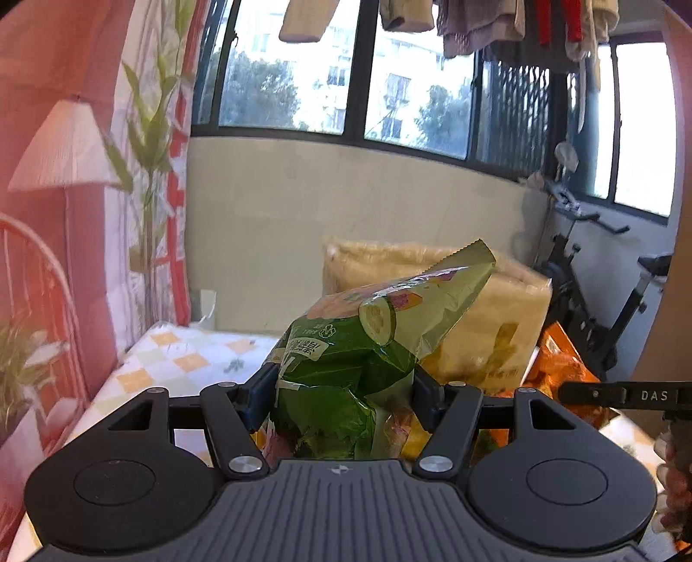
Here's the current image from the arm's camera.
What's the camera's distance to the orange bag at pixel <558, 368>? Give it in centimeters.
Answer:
The orange bag at pixel <558, 368> appears at a camera distance of 25.2 cm.
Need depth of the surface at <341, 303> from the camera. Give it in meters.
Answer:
From the viewpoint of this photo, the surface at <341, 303> is 0.130 m away.
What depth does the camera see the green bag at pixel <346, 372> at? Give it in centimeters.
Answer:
From the lens, the green bag at pixel <346, 372> is about 11.1 cm away.
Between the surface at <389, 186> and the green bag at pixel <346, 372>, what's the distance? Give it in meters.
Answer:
A straight line from the surface at <389, 186> to the green bag at pixel <346, 372> would be 1.586 m long.
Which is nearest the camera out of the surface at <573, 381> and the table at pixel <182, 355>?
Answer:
Of the surface at <573, 381> and the table at pixel <182, 355>, nearest the camera position is the surface at <573, 381>.
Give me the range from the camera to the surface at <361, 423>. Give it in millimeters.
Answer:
Along the camera's viewing axis, the surface at <361, 423> is 105 mm out.
